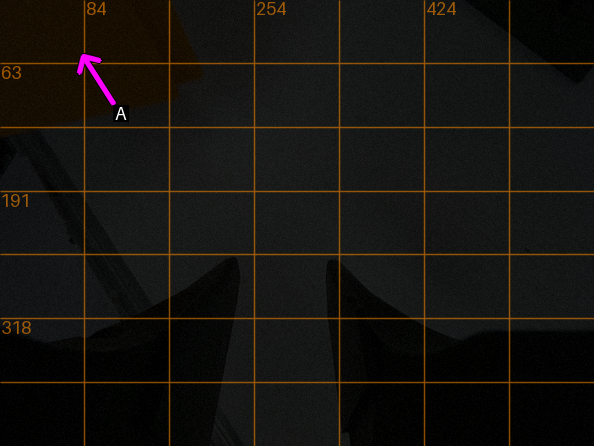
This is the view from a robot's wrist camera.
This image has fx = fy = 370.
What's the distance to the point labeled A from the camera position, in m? 0.249
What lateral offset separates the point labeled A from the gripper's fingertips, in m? left 0.143
